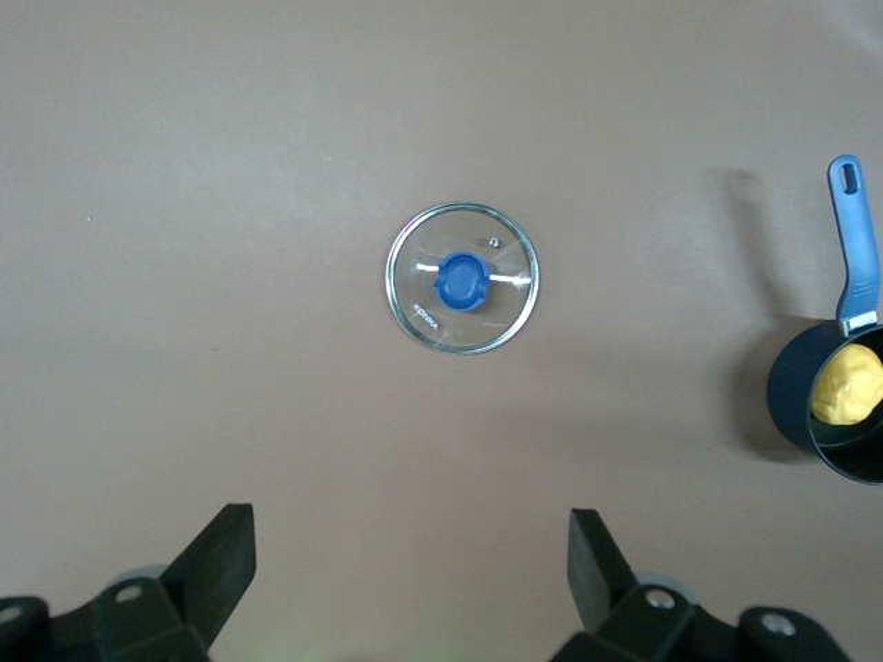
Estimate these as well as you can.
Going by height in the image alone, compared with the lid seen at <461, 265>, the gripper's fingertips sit lower.
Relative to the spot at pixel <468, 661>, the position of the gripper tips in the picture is higher.
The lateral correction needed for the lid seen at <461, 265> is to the right.
